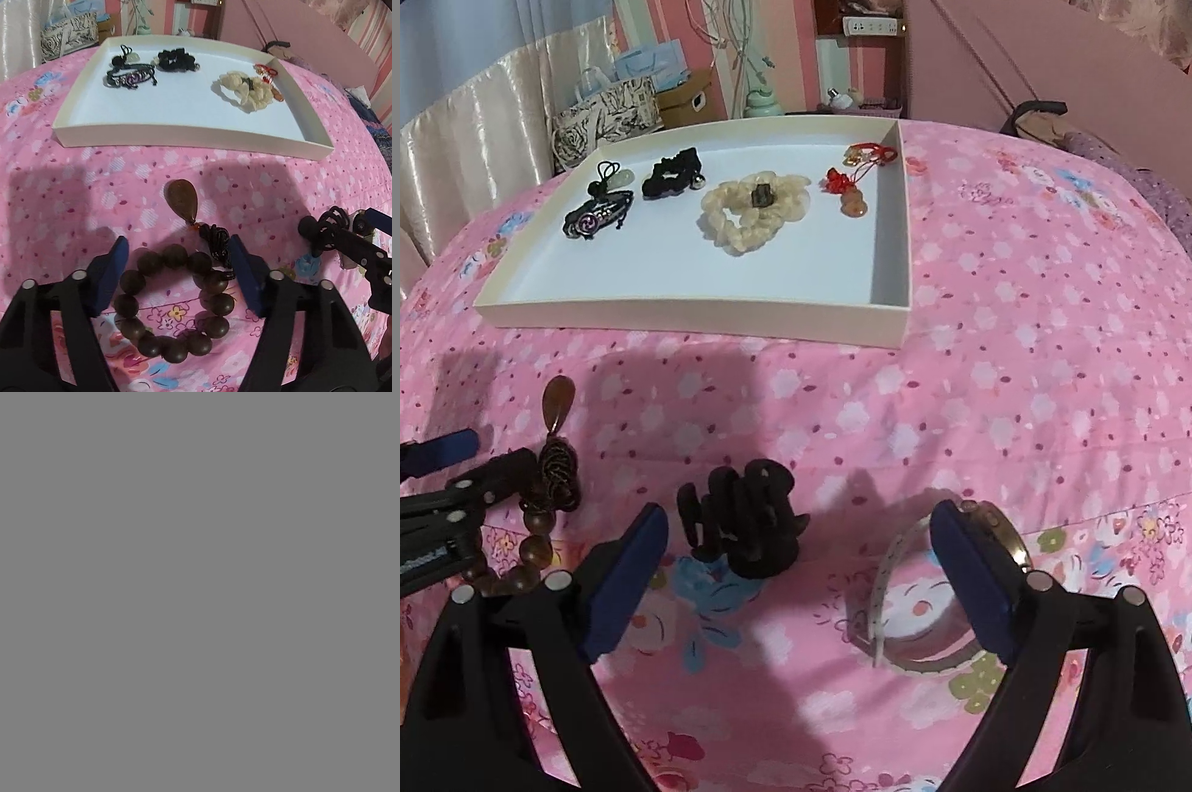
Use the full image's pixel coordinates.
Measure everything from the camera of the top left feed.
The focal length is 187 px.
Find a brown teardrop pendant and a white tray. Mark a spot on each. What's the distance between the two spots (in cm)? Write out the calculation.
Brown teardrop pendant: at (182, 201), depth ~ 15.4 cm
White tray: at (193, 137), depth ~ 16.9 cm
Difference in the image plane ~ 5.9 cm
Depth difference = 16.9 - 15.4 = 1.5 cm
Total distance = sqrt(difference in the image plane**2 + depth difference**2) = sqrt(5.9**2 + 1.5**2) = 6.1 cm
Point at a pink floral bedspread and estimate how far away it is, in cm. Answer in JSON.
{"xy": [27, 211], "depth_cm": 13.8}
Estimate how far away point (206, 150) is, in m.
0.185
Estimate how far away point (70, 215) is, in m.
0.144
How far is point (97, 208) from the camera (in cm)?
15.0
